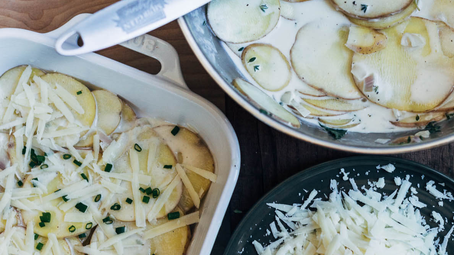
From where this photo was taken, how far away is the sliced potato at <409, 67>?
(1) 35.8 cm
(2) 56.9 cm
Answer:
2
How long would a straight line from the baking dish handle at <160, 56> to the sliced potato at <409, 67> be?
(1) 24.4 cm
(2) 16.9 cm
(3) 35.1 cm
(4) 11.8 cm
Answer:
2
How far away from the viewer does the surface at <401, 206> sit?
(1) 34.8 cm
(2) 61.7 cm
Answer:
2
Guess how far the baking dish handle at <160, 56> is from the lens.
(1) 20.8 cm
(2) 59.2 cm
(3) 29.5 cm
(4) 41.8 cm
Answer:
2
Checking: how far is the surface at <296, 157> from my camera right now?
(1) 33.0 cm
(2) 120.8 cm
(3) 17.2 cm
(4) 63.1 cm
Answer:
4
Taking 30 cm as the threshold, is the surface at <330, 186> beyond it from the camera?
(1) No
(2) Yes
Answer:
2
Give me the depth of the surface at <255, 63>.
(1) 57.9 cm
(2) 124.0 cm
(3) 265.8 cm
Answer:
1
